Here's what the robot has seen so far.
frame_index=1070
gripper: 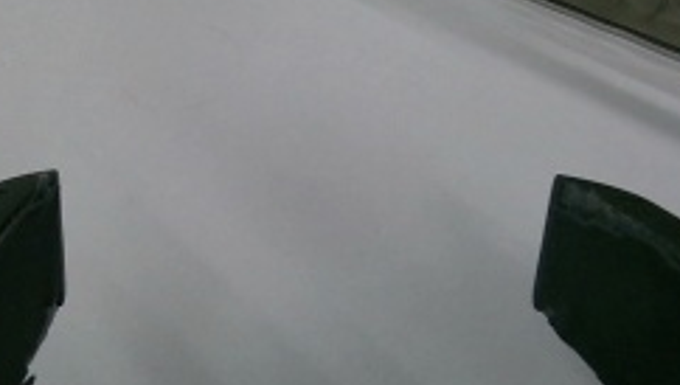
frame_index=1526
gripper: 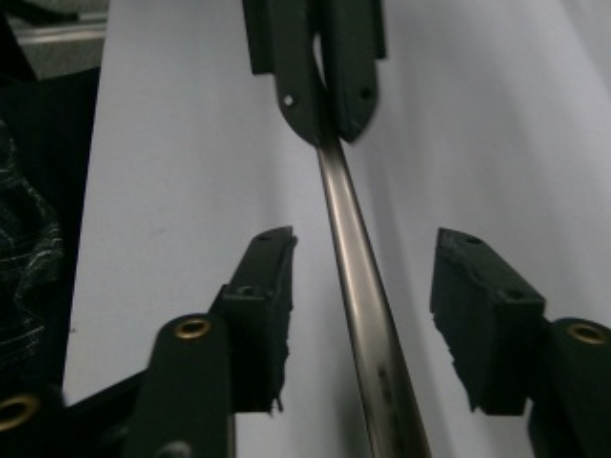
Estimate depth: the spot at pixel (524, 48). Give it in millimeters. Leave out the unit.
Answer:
194
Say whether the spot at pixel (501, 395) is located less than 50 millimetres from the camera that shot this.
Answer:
no
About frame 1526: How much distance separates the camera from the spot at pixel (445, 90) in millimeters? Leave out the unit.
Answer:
185
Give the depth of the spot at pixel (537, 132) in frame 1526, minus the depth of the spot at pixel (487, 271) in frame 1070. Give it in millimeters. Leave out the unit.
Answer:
27
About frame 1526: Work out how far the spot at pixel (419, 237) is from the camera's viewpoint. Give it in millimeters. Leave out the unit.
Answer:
156
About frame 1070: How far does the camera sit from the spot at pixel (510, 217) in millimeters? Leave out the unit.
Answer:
155
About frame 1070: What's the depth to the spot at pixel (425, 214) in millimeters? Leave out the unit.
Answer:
154
